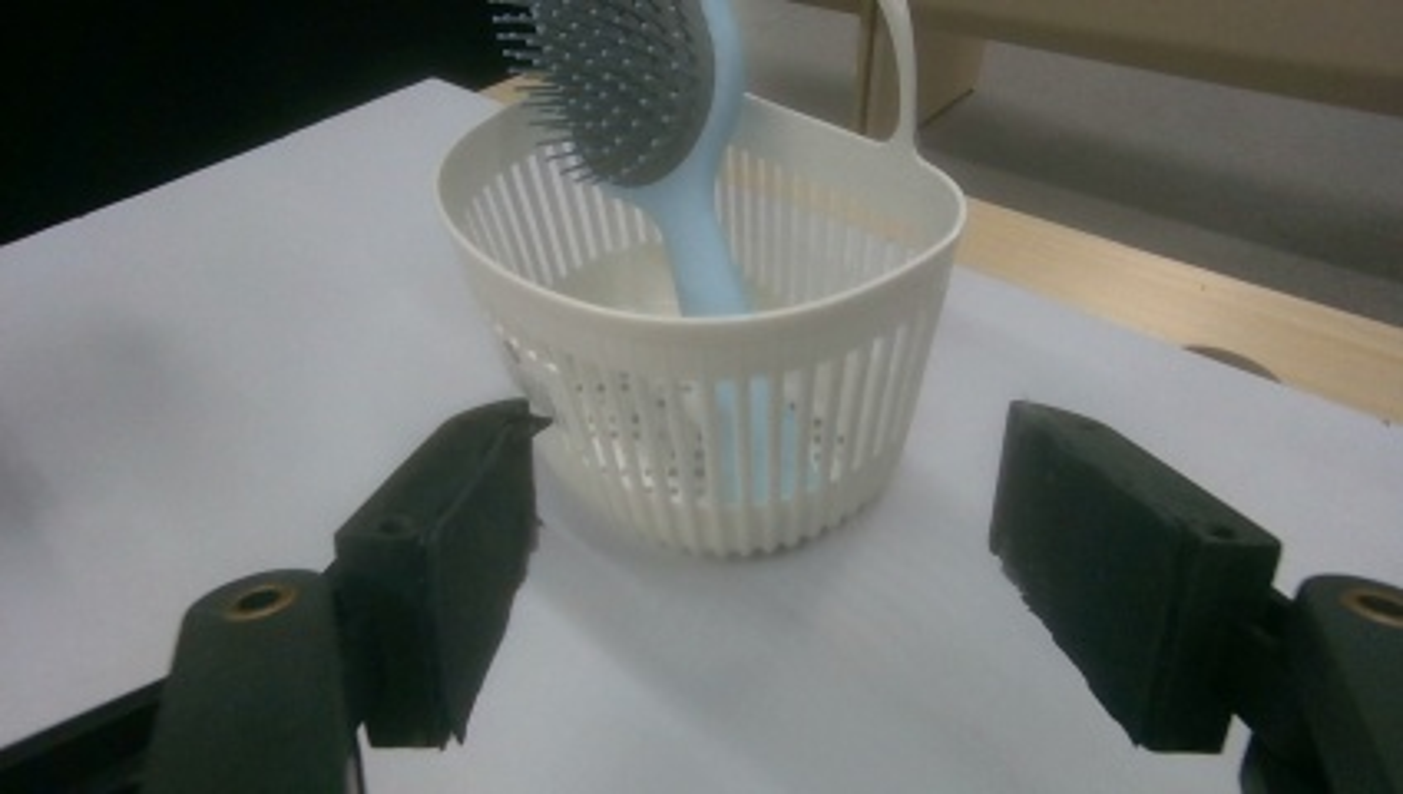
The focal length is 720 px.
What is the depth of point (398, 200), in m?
0.426
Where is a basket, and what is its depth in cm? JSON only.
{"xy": [713, 368], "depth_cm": 17.2}
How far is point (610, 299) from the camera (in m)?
0.310
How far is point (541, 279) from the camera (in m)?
0.283
